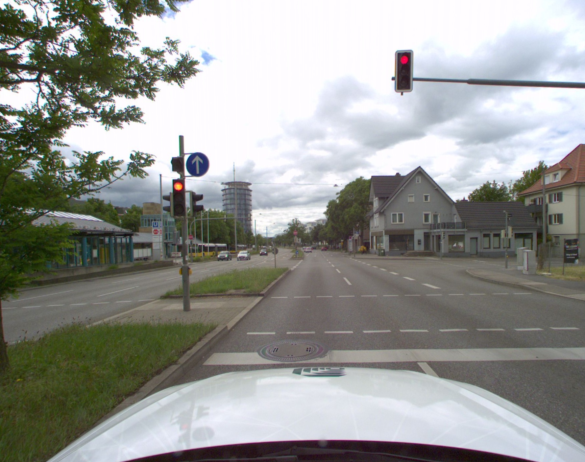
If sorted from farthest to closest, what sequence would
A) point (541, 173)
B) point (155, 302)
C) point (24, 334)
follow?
point (541, 173) → point (155, 302) → point (24, 334)

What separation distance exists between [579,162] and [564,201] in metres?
5.34

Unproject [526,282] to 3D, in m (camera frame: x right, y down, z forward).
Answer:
(8.61, 1.88, 11.04)

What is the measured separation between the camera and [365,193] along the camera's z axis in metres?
58.5

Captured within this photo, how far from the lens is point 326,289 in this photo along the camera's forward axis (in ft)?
37.0

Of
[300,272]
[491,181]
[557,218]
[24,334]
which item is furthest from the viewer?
[491,181]

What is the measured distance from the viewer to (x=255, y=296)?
31.9ft

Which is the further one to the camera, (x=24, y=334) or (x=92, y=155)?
(x=24, y=334)

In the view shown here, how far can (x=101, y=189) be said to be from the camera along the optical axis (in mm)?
3706

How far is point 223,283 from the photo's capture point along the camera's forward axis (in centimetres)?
1131

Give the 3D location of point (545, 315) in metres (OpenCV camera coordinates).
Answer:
(5.49, 1.81, 6.47)

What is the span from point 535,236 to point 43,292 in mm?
47111

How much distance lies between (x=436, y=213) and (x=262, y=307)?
4021 centimetres

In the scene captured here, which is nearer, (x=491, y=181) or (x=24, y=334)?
(x=24, y=334)

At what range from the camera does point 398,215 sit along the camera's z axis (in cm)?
4286

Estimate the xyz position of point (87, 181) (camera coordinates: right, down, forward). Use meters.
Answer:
(-2.19, -0.52, 3.63)

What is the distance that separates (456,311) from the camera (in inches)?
280

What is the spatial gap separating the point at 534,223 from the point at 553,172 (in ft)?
32.9

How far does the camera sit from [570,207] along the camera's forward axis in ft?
126

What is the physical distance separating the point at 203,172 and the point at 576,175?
48.8m

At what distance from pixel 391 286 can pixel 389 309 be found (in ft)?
14.7

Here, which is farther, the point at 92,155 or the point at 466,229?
the point at 466,229

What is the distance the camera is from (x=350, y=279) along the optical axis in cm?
1477
